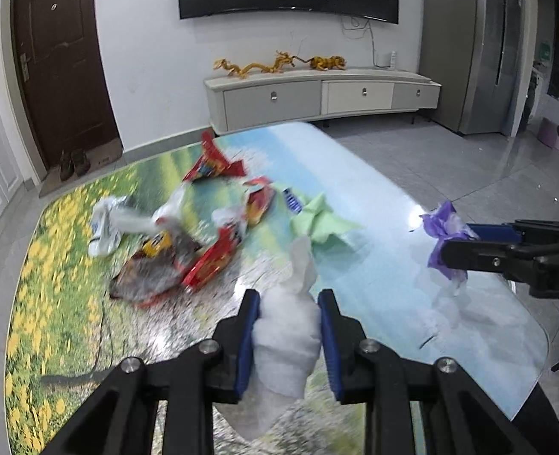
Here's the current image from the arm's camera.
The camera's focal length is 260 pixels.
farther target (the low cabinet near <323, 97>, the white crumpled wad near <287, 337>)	the low cabinet
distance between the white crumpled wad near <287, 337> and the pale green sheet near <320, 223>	18.0 cm
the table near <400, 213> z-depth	30.3 cm
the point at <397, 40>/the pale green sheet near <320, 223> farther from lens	the point at <397, 40>
